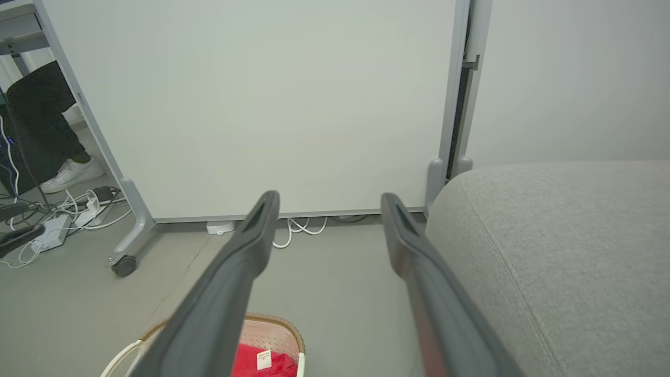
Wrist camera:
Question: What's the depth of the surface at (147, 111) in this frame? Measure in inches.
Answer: ~27.0 in

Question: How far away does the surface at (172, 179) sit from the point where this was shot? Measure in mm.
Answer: ~794 mm

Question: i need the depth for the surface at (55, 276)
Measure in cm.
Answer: ~78.7 cm

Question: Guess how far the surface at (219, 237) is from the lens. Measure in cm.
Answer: ~88.7 cm

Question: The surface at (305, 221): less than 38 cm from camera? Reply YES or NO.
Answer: NO

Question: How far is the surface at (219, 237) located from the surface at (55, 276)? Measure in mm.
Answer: ~539 mm

